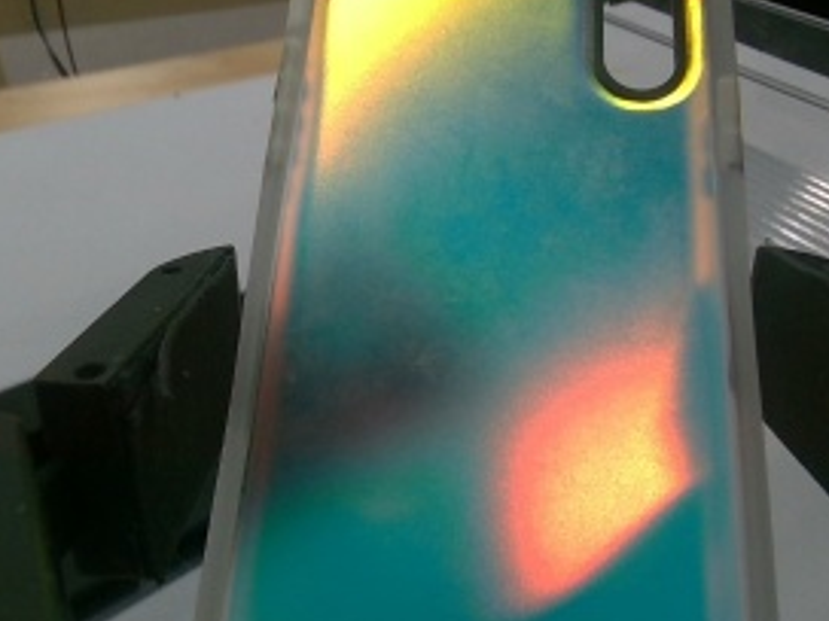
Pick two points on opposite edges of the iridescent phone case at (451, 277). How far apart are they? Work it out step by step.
Real size ≈ 6.5 cm
Endpoints: (251, 277), (745, 277)
Apparent size = 745 - 251 = 494 px
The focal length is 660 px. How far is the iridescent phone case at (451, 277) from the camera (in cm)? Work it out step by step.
Distance from the camera = focal length * real size / apparent size = 660 * 6.5 / 494 = 8.7 cm
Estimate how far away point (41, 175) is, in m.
0.301
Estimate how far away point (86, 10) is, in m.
1.627
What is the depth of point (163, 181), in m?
0.303
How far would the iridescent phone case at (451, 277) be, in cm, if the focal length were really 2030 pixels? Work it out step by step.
Distance from the camera = focal length * real size / apparent size = 2030 * 6.5 / 494 = 26.7 cm
